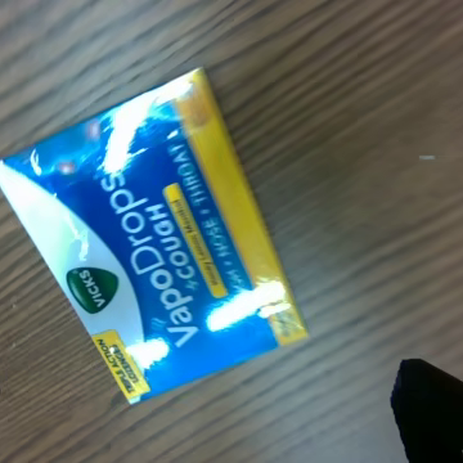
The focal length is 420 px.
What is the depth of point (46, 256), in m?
0.154
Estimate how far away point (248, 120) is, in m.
0.166
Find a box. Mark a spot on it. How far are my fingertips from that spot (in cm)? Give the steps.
Where the fingertips would meet: pixel (188, 383), depth ≈ 9.5 cm
Box: pixel (129, 193), depth ≈ 14.7 cm
Forward = object depth - fingertip depth = 14.7 - 9.5 = 5.2 cm
Right of the fingertips ≈ -2.1 cm
Down from the fingertips ≈ -4.8 cm
Straight-line distance = √(forward² + right² + down²) = √(5.2² + (-2.1)² + (-4.8)²) = 7.4 cm
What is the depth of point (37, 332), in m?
0.198
